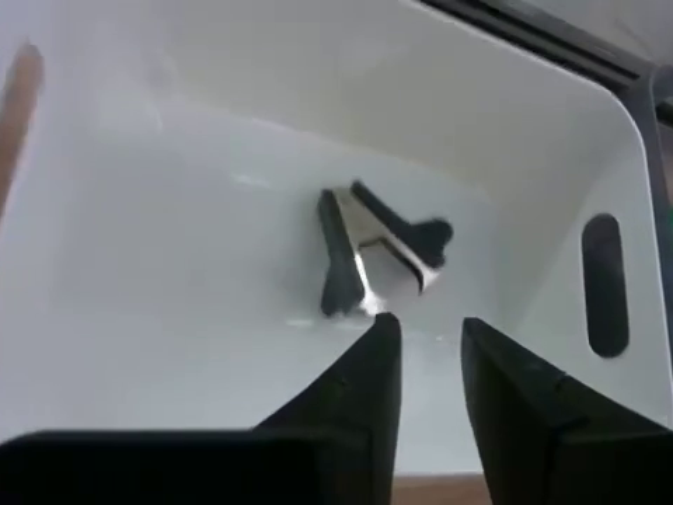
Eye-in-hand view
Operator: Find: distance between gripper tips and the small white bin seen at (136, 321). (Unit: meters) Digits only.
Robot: 0.128
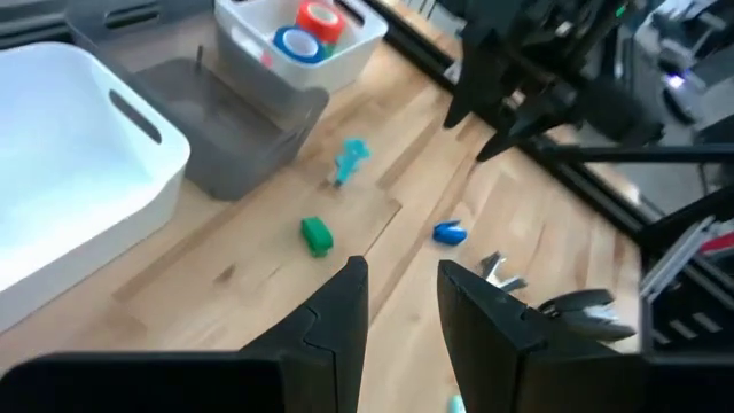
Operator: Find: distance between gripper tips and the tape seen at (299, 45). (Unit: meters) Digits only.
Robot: 0.419
